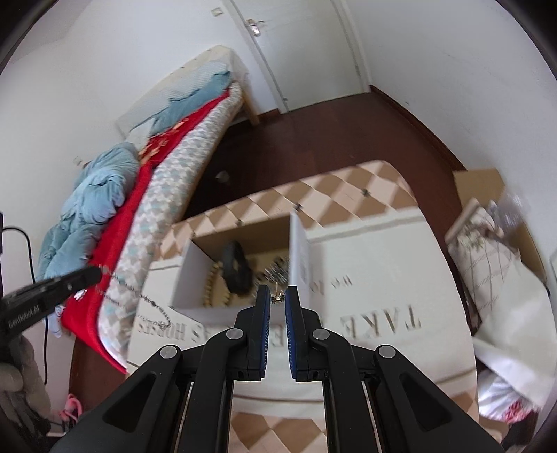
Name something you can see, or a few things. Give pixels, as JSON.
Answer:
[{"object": "wooden bead bracelet", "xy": [209, 286]}, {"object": "chain", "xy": [140, 295]}, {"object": "small gold earring", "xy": [277, 297]}]

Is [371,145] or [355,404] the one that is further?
[371,145]

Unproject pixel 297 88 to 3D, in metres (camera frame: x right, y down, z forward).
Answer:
(0.190, -1.417, 1.690)

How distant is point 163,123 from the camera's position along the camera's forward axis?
1.56 meters

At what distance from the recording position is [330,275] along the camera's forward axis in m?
0.28

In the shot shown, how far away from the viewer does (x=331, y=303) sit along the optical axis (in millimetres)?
255

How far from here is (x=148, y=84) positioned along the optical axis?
1.50 m

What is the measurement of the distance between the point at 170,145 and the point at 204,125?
0.21 metres

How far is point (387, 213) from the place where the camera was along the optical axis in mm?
298

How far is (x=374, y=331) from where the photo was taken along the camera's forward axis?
21.3 cm

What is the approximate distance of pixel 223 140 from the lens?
6.655 ft

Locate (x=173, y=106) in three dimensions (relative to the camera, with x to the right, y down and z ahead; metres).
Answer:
(-0.967, -1.209, 1.558)

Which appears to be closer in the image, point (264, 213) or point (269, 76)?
point (264, 213)

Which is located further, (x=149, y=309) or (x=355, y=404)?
(x=149, y=309)

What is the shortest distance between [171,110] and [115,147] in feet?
2.86

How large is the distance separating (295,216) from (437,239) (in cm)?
71.6

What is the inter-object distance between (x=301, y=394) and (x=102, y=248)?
72.4 centimetres

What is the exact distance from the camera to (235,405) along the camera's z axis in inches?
8.34
